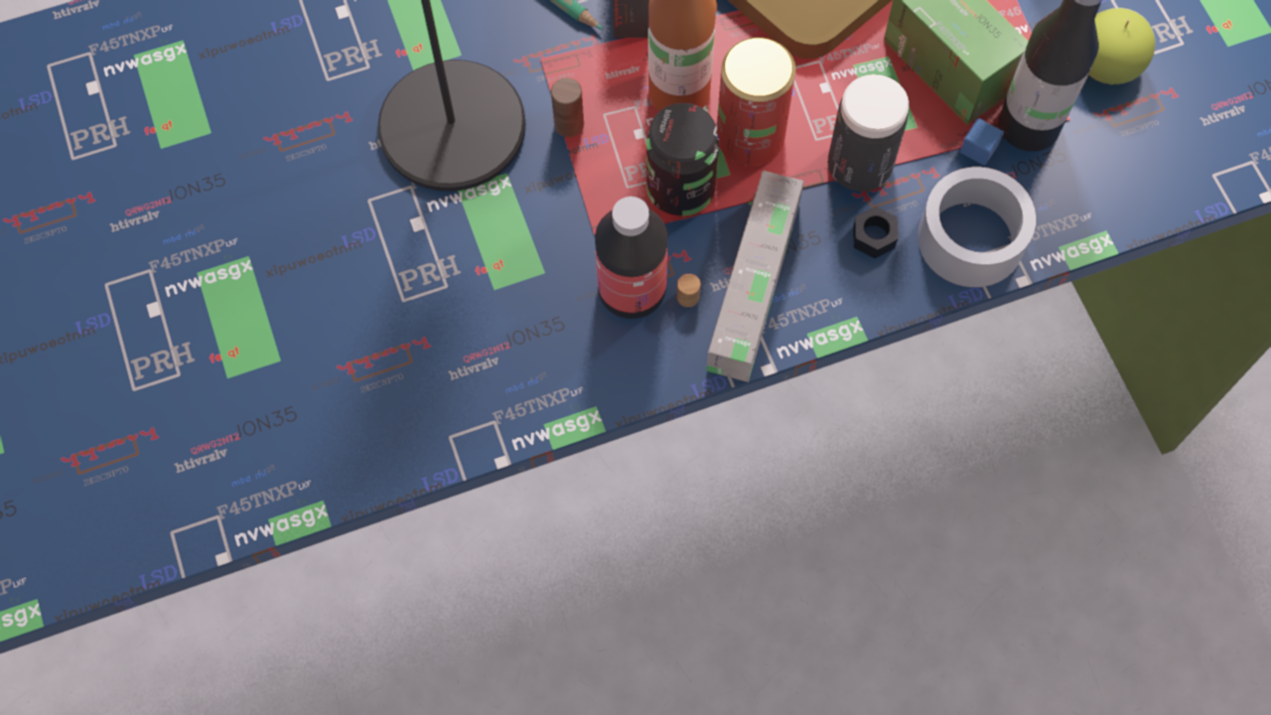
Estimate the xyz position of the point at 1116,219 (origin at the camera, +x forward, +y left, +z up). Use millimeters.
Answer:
(1484, -449, 128)

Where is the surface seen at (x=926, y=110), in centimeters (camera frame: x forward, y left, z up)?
(152.8, -28.0, 23.7)

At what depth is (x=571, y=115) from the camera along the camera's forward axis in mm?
1482

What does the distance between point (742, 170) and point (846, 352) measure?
0.204 m

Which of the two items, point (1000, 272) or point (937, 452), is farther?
point (937, 452)

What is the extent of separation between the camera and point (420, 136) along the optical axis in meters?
1.506

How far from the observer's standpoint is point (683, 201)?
145.2 cm

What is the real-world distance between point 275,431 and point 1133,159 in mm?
836

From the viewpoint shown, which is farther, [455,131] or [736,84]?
[455,131]

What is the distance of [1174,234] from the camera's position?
4.851 feet

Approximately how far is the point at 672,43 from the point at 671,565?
3.327 ft

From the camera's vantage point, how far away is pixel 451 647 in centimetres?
220.5

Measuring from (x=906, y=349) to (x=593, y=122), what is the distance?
3.221ft

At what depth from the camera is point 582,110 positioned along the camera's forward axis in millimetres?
1493

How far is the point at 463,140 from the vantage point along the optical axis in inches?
59.23

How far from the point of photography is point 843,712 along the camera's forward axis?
216.9 centimetres

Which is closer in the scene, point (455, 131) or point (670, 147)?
point (670, 147)
